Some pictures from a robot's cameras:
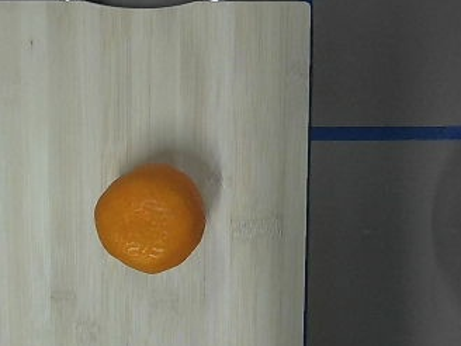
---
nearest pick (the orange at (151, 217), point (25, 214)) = orange at (151, 217)
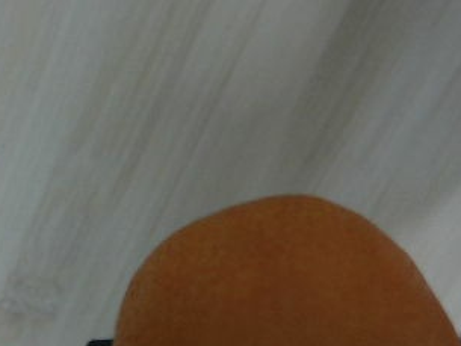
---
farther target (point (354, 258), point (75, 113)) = point (75, 113)
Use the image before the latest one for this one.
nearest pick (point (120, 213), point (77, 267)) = point (120, 213)
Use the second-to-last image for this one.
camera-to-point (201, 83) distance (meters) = 0.465
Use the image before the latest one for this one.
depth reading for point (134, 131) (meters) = 0.470
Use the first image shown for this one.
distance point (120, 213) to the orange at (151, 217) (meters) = 0.020
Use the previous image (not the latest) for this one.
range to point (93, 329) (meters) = 0.492
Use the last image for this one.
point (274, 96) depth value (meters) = 0.204
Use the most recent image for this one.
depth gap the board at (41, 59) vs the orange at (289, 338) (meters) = 0.075
